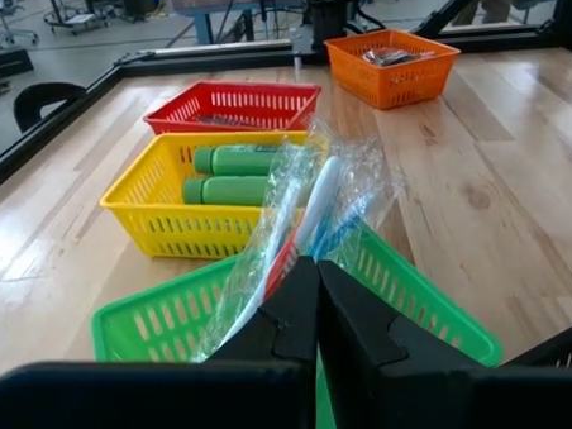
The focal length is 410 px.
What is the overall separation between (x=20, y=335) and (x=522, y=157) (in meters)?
0.503

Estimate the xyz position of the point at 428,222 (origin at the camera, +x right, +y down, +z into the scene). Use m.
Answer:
(0.128, 0.007, 0.370)

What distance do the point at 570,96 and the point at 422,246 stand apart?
16.26 inches

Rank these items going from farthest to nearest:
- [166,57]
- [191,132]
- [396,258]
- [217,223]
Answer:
[166,57]
[191,132]
[217,223]
[396,258]

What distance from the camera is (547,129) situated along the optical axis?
1.629ft

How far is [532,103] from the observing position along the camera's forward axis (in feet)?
1.868

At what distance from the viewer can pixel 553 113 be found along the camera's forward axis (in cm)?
53.6

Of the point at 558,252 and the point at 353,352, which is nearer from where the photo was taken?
the point at 353,352

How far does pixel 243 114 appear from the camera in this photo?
0.541 m

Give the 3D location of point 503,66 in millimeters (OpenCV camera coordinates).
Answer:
(377, -257, 713)

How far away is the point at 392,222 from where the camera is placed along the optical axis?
1.229ft

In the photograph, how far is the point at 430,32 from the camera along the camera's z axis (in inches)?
30.99

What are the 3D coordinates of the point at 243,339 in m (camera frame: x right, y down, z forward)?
(-0.007, 0.020, 0.064)

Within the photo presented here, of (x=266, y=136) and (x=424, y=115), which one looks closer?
(x=266, y=136)

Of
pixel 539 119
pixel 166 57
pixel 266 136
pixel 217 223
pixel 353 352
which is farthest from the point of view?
pixel 166 57

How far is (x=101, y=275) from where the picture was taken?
35.1 centimetres

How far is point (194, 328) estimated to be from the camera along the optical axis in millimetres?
253

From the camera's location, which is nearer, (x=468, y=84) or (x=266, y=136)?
(x=266, y=136)

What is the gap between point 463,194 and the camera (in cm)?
40.1

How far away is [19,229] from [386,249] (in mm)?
381

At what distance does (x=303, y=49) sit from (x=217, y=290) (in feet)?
2.135

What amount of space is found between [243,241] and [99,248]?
15.2cm

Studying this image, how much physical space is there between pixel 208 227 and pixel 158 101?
1.582 feet
